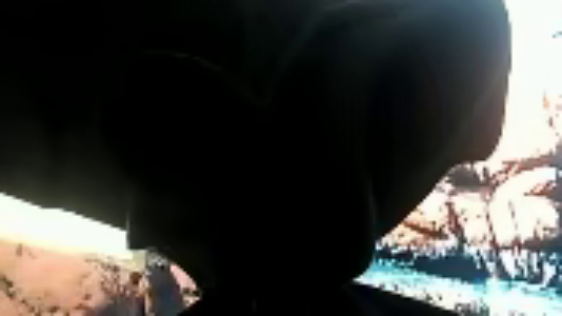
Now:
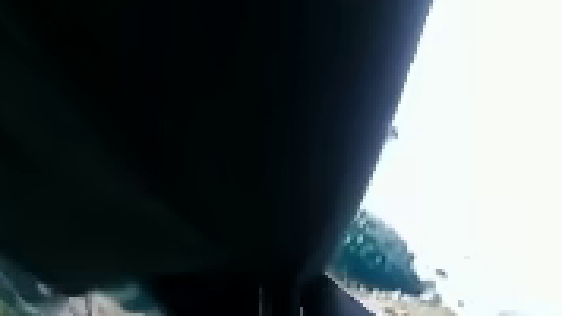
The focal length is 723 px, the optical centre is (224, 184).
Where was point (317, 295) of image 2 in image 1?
on the gripper
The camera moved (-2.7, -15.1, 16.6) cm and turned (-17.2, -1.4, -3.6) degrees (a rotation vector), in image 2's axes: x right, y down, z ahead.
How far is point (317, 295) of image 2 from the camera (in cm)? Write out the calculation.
Same point in image 1: it moves with the camera, so can't triangulate
Depth by eye ≈ 13.8 cm
